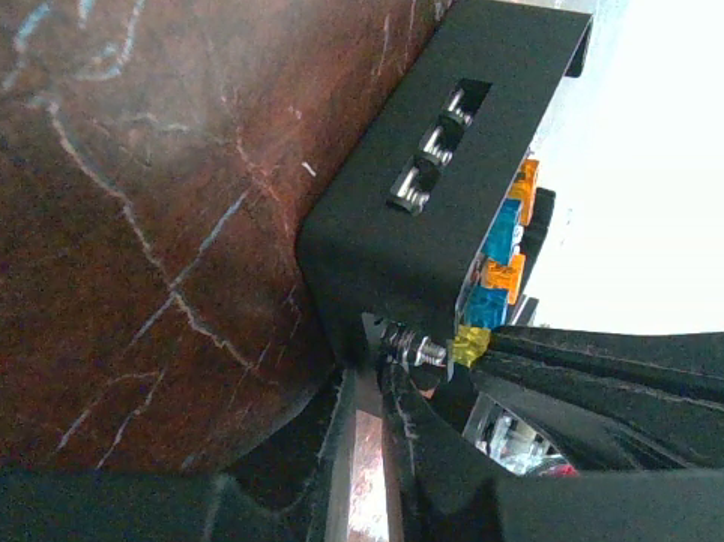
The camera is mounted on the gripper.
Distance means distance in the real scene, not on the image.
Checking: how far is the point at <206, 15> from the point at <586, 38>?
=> approx. 99mm
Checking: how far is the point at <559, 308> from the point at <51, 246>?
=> approx. 791mm
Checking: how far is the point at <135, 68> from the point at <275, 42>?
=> approx. 27mm
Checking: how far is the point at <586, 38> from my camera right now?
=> approx. 137mm
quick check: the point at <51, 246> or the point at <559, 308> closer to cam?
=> the point at <51, 246>
